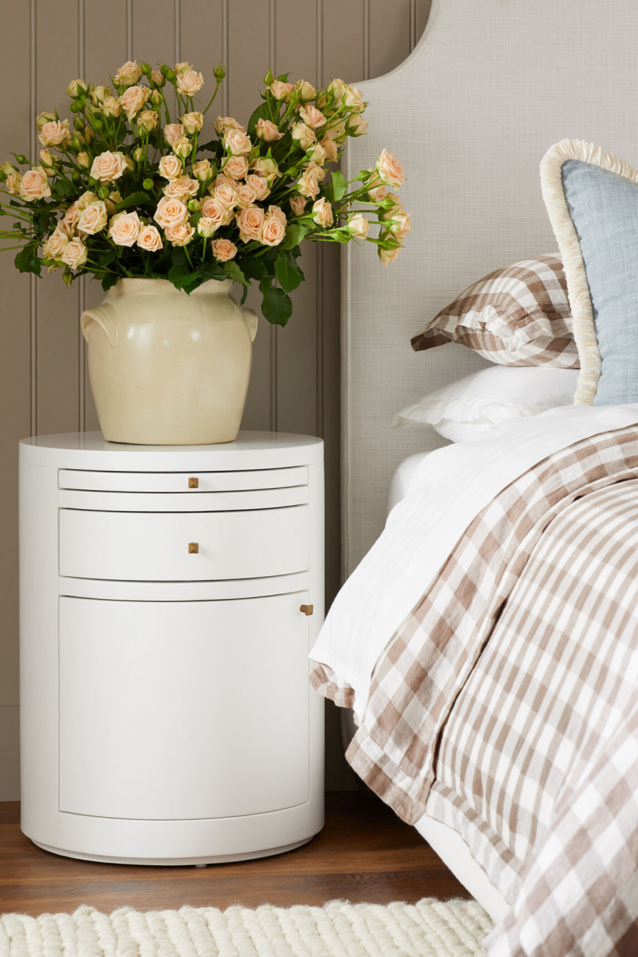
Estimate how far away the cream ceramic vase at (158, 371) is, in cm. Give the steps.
Edges: (81, 325), (258, 325)
True size ≈ 26.3 cm
Apparent size = 258 − 81 = 177 px
Focal length ≈ 2410 px
Depth = focal length × true size / apparent size = 2410 × 26.3 / 177 = 358.1 cm
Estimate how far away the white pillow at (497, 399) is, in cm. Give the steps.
Edges: (415, 425), (570, 369)
True size ≈ 24.6 cm
Apparent size = √((570 − 415)² + (425 − 369)²) = 165 px
Depth = focal length × true size / apparent size = 2410 × 24.6 / 165 = 359.3 cm
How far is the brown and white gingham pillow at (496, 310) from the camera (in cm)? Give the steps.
Edges: (411, 341), (575, 341)
True size ≈ 24.4 cm
Apparent size = 575 − 411 = 164 px
Depth = focal length × true size / apparent size = 2410 × 24.4 / 164 = 358.6 cm
